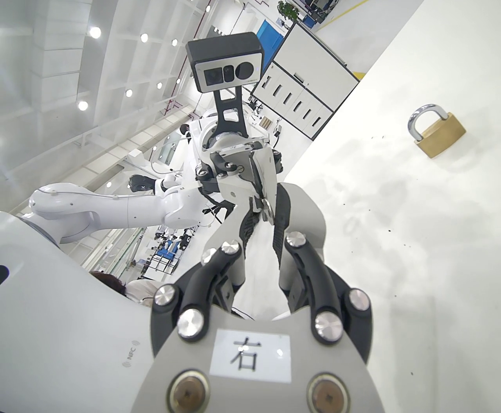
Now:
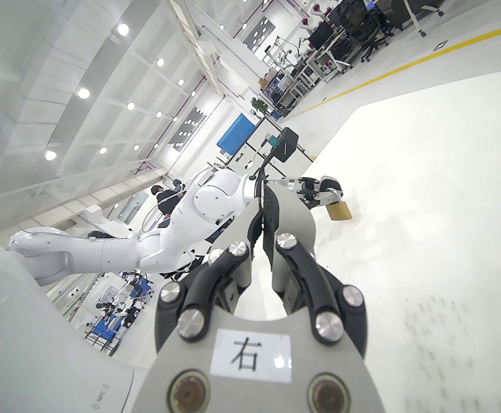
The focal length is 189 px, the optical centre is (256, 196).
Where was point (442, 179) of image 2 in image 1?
out of view
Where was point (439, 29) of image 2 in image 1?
out of view
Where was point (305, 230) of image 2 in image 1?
moved
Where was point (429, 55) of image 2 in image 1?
out of view
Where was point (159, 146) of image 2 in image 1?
[182, 81]
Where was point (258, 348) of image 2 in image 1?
on the gripper
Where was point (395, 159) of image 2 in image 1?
out of view
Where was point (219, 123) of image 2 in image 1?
hidden
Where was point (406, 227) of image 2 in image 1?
out of view
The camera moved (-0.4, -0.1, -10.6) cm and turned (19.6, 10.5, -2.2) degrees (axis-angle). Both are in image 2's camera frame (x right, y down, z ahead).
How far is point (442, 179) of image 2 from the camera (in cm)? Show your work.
In image 1: out of view, so can't triangulate
Depth by eye: about 25.1 cm
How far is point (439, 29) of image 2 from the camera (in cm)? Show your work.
In image 1: out of view, so can't triangulate
Depth by eye: about 191.4 cm
